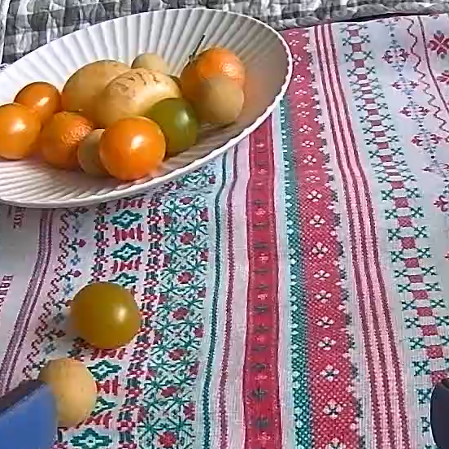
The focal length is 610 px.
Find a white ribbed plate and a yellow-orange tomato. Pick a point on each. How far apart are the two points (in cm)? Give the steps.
White ribbed plate: at (173, 35), depth ≈ 41.4 cm
Yellow-orange tomato: at (132, 145), depth ≈ 28.7 cm
Offset across the image ≈ 10.2 cm
Depth offset = 41.4 − 28.7 = 12.7 cm
Total distance = √(offset across the image² + depth offset²) = √(10.2² + 12.7²) = 16.3 cm
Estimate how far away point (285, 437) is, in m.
0.22
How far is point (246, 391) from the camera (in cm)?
23.3
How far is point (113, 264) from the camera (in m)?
0.30
